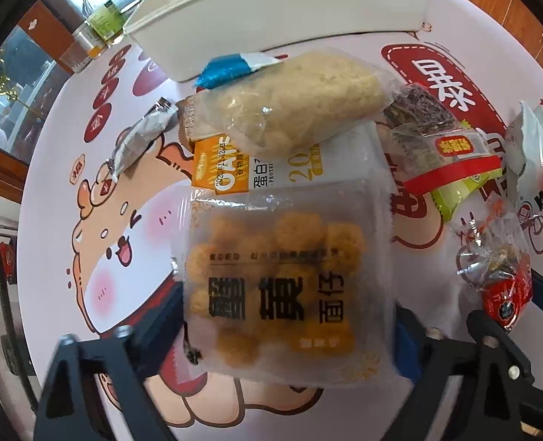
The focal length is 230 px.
Input: If I'm looking through this camera, how far away is point (92,282), in centimetres? Number only.
Output: 15.0
Input: Could you estimate how far the silver wrapper seen at (138,146) is from the camera, in centimetres? Number only.
Output: 15.6
Input: Looking at this photo, is point (362,261) or the orange OAT bar farther from where the picture was taken?
Output: orange OAT bar
Input: Tell me how far into the scene point (384,62) sits, measured from the camera. Measure in centimetres. Number only.
Output: 14.8
